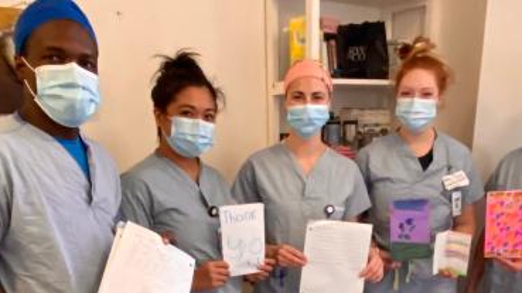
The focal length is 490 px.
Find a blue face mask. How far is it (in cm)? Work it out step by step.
Pixel: (65, 92)
Edges: (23, 60), (95, 111)
Apparent size = √((95 - 23)² + (111 - 60)²) = 88 px
Actual size ≈ 20.4 cm
Depth = focal length · actual size / apparent size = 490 · 20.4 / 88 = 113.6 cm
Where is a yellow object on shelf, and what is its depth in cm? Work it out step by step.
Pixel: (297, 38)
Edges: (296, 61), (297, 17)
Apparent size = √((297 - 296)² + (61 - 17)²) = 44 px
Actual size ≈ 17.6 cm
Depth = focal length · actual size / apparent size = 490 · 17.6 / 44 = 196.0 cm
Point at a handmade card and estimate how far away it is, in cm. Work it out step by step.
Pixel: (509, 222)
Edges: (504, 256), (515, 190)
Apparent size = √((515 - 504)² + (256 - 190)²) = 67 px
Actual size ≈ 23.1 cm
Depth = focal length · actual size / apparent size = 490 · 23.1 / 67 = 168.9 cm
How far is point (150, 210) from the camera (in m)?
1.46
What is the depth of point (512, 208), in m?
1.67
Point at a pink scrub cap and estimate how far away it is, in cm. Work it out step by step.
Pixel: (307, 71)
Edges: (287, 72), (328, 74)
Apparent size = √((328 - 287)² + (74 - 72)²) = 41 px
Actual size ≈ 13.9 cm
Depth = focal length · actual size / apparent size = 490 · 13.9 / 41 = 166.1 cm
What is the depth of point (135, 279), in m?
1.17
